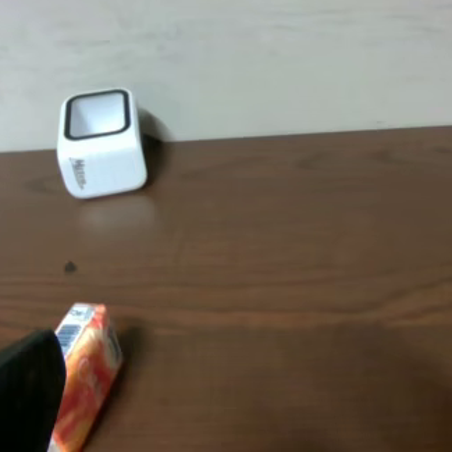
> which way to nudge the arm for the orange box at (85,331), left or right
Left for the orange box at (85,331).
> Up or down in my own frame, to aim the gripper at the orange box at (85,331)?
It's down in the gripper's frame.
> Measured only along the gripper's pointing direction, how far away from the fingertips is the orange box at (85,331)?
Around 129 millimetres to go.
